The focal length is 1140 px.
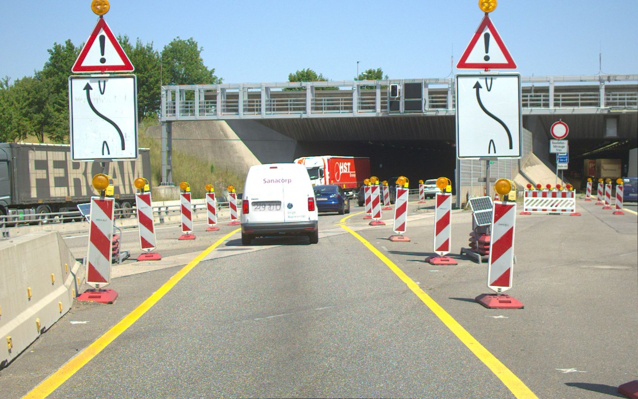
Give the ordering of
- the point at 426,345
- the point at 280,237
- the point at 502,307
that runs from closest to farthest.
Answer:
the point at 426,345, the point at 502,307, the point at 280,237

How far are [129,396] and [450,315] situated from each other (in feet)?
19.1

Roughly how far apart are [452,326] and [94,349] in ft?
12.8

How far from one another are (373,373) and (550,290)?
7.61 meters

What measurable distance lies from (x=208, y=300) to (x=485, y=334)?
13.9 ft

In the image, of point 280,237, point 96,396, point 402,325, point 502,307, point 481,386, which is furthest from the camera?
point 280,237

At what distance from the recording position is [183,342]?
10.9m

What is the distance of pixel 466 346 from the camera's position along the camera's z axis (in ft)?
35.3

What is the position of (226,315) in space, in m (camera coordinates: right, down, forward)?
(-1.04, 1.37, 13.06)

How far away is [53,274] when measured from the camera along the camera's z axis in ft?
37.8

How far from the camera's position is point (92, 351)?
10154 mm

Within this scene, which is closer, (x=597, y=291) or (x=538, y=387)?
(x=538, y=387)

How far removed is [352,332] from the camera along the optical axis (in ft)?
38.6

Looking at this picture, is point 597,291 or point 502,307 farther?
point 597,291

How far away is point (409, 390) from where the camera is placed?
843cm

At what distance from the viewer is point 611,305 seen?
47.0 ft

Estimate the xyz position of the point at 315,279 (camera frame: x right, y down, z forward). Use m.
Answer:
(-0.02, 1.28, 17.58)

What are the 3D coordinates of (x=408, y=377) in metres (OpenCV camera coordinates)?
(0.72, 1.43, 9.01)

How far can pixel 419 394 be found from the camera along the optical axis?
27.4ft

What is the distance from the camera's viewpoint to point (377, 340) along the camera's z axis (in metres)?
11.0

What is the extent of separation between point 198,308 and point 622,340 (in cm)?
501

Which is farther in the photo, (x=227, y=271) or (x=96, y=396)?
(x=227, y=271)

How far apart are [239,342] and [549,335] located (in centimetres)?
317
